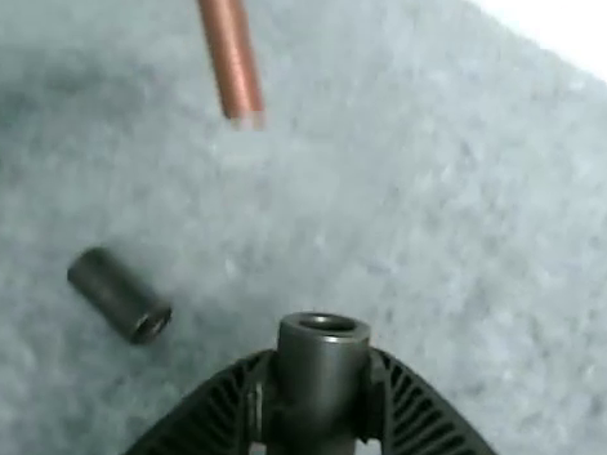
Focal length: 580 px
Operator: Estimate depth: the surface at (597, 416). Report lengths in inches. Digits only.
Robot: 8.8
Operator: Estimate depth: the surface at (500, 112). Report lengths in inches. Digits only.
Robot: 13.8
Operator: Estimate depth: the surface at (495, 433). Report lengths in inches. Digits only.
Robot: 8.2
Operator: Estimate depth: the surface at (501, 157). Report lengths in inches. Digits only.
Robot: 12.7
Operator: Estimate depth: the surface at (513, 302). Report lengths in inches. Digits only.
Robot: 10.0
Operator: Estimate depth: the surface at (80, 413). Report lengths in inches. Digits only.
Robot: 7.2
